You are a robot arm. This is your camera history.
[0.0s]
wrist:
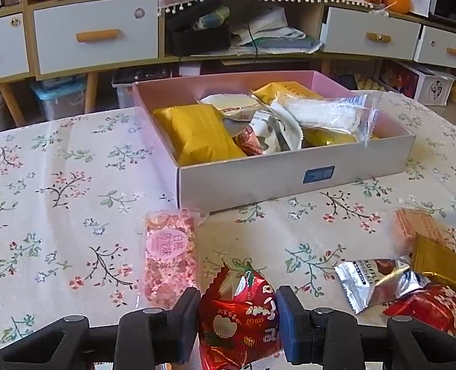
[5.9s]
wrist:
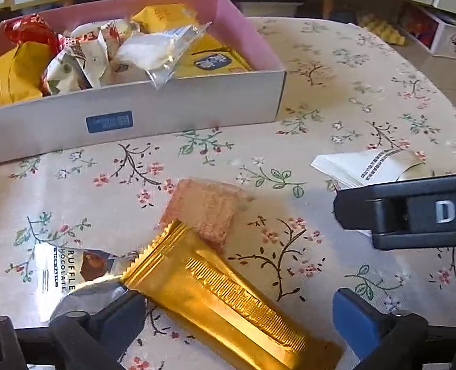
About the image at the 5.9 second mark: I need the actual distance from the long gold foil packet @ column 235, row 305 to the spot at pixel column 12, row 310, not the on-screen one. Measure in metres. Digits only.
0.123

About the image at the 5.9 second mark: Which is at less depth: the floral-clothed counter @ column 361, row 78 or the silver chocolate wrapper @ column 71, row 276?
silver chocolate wrapper

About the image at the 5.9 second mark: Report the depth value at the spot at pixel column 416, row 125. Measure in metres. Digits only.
0.301

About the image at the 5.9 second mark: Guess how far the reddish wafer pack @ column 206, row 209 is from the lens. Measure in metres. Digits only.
0.189

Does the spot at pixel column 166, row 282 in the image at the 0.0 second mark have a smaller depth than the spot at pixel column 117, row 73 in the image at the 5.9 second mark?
Yes.

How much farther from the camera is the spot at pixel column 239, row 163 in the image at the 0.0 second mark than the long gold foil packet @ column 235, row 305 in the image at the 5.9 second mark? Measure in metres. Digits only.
0.121

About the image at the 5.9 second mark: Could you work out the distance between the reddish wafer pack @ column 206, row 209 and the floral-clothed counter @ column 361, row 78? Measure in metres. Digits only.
0.252

